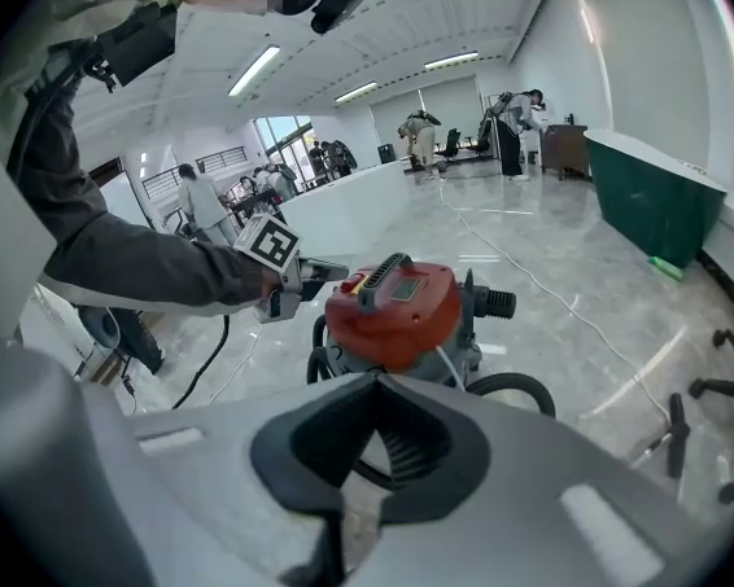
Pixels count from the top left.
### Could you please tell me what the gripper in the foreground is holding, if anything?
Nothing; its jaws look empty.

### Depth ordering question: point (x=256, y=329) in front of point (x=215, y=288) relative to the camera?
no

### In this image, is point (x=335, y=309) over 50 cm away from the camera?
no

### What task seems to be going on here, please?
Handling or setting up a vacuum cleaner

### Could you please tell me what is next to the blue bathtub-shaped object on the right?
The tub-shaped object on the right is actually dark green, and a bright green item lies on the floor next to it.

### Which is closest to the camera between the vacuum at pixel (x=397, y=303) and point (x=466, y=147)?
vacuum at pixel (x=397, y=303)

